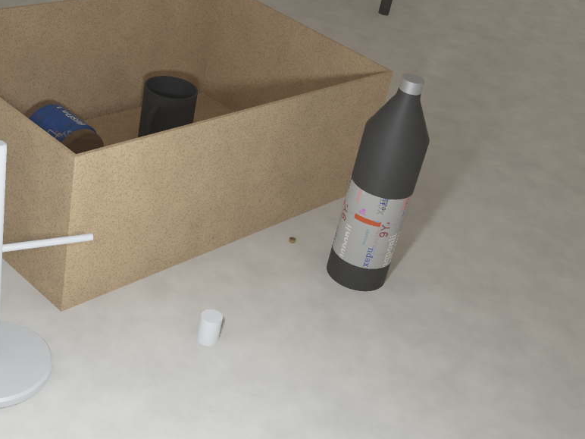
Can you tell me whether the mug near (164, 108) or the bottle near (380, 189) is closer to the camera? Tell me briefly.
Answer: Should be the bottle.
The surface at (98, 39) — depth? Tell me briefly.
Answer: Somewhere near 147 cm.
The cylinder near (209, 327) or the surface at (39, 94): which one is nearer the camera? Tell me briefly.
Answer: The cylinder near (209, 327) is nearer.
Tell me the distance from the viewpoint to the surface at (317, 152). Tell me briefly.
Answer: 137 cm.
Who's closer to the camera, the surface at (524, 20) or the surface at (191, 111)? Tell me briefly.
Answer: The surface at (191, 111) is in front.
Could you tell me how far apart the surface at (317, 152) and the cylinder near (209, 327) really are? Tell me briefly.
Answer: I'd say 38 cm.
Find the distance between the surface at (5, 340) and the camera. Tell me briefly.
Answer: It's 103 cm away.
What depth does the camera see the surface at (59, 396) at? Tell me briefly.
Answer: 100 cm, roughly.
